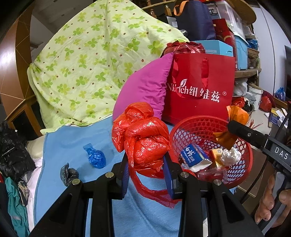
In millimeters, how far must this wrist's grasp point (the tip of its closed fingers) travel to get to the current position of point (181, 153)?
240

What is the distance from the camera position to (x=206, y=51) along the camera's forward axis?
1.596 feet

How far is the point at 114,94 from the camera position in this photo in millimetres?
972

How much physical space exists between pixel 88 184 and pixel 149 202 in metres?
0.285

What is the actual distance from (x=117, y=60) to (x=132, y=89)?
19.11 inches

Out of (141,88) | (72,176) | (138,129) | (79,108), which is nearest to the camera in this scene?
(138,129)

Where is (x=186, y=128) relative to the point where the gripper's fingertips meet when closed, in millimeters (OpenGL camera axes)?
(133, 19, -202)

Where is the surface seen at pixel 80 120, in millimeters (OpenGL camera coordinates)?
(-541, 29, -842)

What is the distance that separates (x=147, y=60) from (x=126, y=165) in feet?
2.458

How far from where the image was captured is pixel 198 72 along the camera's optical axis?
0.335 metres

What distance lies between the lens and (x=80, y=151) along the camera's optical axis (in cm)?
53.4

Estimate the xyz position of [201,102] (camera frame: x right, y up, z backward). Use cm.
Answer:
(21.7, 8.2, -37.4)

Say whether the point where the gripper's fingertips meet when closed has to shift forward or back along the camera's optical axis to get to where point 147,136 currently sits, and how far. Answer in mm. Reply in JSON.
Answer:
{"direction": "back", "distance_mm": 29}

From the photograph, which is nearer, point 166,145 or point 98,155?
point 166,145

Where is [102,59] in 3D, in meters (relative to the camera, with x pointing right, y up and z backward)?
(-0.407, 0.629, -0.895)

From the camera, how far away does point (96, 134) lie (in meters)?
0.646

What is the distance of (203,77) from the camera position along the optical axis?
12.91 inches

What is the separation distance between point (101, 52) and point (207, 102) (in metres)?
1.040

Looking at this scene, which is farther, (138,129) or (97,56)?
(97,56)

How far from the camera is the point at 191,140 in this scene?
35.6 cm

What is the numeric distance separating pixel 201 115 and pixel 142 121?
29.2cm

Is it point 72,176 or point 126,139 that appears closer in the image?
point 126,139

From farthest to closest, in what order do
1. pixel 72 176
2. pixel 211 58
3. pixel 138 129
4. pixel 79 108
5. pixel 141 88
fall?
pixel 79 108 → pixel 141 88 → pixel 72 176 → pixel 211 58 → pixel 138 129

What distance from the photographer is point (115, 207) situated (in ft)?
0.872

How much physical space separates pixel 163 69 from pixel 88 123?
2.314ft

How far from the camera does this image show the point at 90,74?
910 millimetres

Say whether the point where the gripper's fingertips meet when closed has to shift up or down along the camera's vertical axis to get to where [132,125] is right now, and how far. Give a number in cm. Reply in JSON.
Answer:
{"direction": "up", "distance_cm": 3.3}
